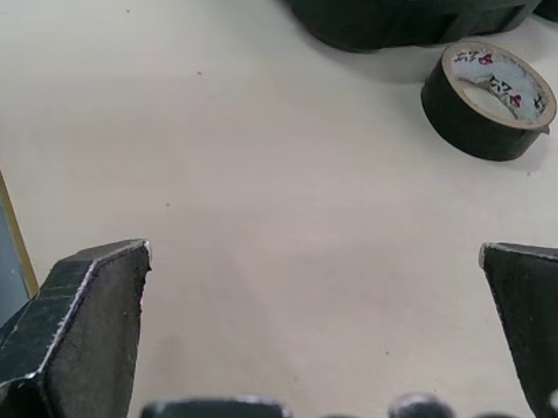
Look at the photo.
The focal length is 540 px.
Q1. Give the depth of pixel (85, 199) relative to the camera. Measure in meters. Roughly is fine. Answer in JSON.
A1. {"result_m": 0.15}

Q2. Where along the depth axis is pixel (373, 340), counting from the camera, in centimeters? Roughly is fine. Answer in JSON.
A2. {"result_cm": 14}

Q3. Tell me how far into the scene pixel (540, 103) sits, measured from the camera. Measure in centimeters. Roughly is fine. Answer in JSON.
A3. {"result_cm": 21}

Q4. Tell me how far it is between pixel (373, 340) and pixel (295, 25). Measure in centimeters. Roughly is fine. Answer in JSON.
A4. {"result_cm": 13}

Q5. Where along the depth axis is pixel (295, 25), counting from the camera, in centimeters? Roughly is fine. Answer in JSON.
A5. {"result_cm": 22}

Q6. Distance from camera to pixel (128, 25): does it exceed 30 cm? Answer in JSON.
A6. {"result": false}

